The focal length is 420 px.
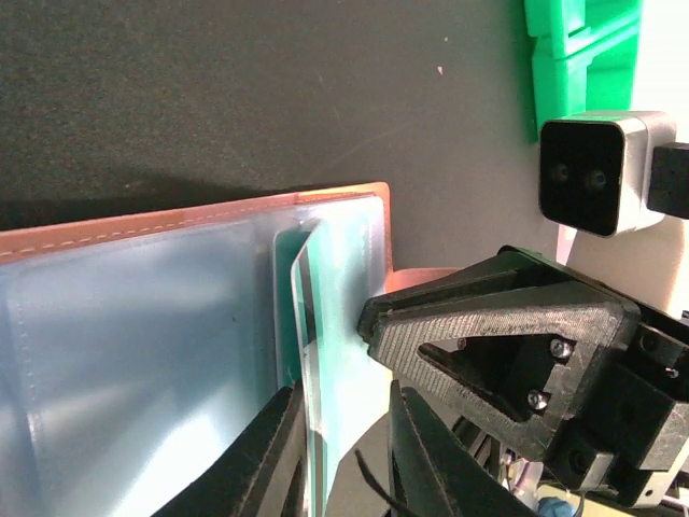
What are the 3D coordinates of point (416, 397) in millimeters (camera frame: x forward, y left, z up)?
(84, -14, -27)

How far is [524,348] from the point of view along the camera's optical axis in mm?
155

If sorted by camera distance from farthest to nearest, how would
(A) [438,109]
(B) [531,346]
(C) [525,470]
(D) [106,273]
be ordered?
(C) [525,470]
(A) [438,109]
(B) [531,346]
(D) [106,273]

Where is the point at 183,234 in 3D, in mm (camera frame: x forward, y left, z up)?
(96, 37, 6)

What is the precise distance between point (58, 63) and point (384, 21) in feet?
0.416

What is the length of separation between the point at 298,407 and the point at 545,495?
0.894m

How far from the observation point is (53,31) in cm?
7.4

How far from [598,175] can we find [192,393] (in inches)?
5.94

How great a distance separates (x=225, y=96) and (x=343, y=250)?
62 millimetres

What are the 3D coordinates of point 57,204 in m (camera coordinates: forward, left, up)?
(0.078, 0.053, 0.011)

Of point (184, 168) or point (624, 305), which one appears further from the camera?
point (624, 305)

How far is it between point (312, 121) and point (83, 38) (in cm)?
6.9

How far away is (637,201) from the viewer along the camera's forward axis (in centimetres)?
14.5

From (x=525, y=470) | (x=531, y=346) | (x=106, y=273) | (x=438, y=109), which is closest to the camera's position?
(x=106, y=273)

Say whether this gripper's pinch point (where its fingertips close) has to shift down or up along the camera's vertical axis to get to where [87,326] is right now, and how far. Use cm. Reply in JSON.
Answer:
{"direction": "up", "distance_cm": 2.1}

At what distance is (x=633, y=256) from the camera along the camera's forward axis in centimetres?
16.4

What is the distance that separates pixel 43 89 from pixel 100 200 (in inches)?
0.83

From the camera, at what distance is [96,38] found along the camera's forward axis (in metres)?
0.080

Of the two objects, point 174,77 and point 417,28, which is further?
point 417,28

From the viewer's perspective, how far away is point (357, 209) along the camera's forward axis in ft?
0.503

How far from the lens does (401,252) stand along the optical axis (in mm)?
197

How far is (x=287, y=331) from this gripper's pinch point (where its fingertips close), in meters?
0.034

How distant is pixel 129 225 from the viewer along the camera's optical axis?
8.6cm

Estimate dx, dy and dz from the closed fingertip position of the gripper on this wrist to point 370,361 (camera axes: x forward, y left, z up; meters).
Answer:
(0.073, -0.010, -0.006)

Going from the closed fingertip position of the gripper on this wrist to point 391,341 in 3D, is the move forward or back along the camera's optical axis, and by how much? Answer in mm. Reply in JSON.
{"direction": "forward", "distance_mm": 44}

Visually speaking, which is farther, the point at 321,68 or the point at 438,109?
the point at 438,109

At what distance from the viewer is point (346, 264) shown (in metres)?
0.148
